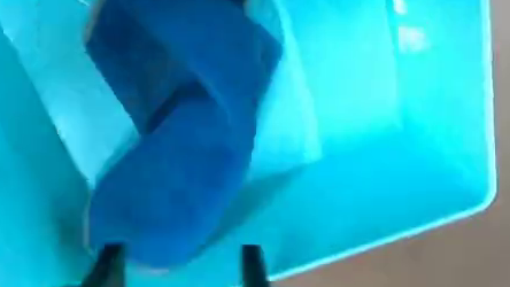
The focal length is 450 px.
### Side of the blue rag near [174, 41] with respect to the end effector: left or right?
left

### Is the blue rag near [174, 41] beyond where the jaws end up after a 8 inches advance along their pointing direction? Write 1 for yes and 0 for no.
0

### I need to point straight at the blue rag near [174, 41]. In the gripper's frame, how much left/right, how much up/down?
left: 0.6 inches; up: 3.3 inches

